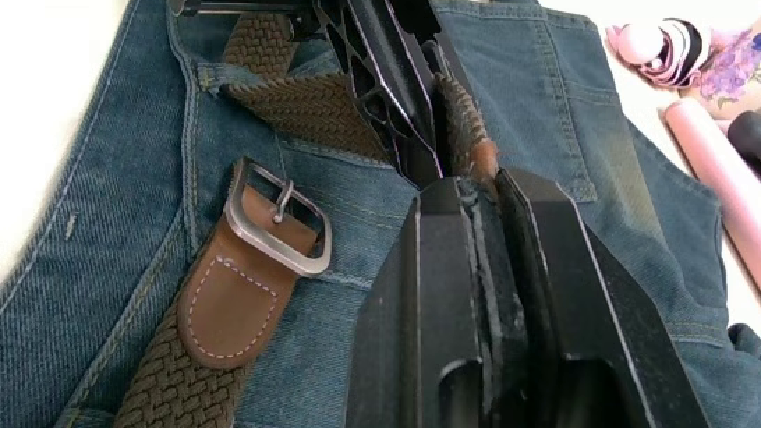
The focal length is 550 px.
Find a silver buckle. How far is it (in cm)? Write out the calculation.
Location: (308, 265)
Edge pixels: (232, 190), (331, 250)
Apparent size = √((331 − 232)² + (250 − 190)²) = 116 px
Real size ≈ 3.9 cm
Depth = focal length × real size ÷ apparent size = 550 × 3.9 ÷ 116 = 18.5 cm
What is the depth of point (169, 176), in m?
0.192
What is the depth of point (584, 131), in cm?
37.7
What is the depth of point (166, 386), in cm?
14.5
